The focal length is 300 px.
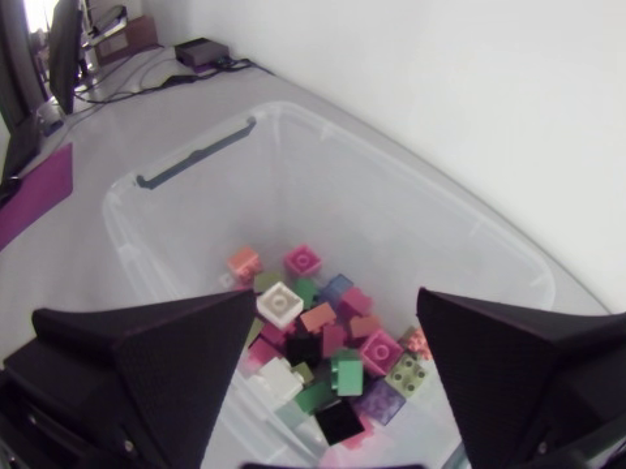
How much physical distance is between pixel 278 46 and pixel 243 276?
1.967 ft

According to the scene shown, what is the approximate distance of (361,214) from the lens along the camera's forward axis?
0.250m

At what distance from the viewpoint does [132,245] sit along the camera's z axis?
0.161 m

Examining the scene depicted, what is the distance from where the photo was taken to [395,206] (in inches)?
8.60

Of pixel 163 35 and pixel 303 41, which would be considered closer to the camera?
pixel 303 41

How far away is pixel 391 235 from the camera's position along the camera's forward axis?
238 mm

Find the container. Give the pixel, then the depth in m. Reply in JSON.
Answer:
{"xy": [365, 171], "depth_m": 0.222}

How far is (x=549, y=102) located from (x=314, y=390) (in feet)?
1.420

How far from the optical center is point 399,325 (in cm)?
29.2

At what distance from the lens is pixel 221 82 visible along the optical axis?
2.274ft

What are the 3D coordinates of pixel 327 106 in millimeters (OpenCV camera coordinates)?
(29, -277, 600)

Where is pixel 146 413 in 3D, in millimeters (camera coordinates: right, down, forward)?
(-35, 36, 45)

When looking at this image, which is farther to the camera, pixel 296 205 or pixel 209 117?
pixel 209 117

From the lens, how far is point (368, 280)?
29.9 centimetres

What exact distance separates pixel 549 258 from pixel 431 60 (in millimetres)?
367

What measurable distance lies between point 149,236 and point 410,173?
8.63 inches

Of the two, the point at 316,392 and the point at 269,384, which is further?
the point at 316,392

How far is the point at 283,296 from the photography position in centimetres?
25.9
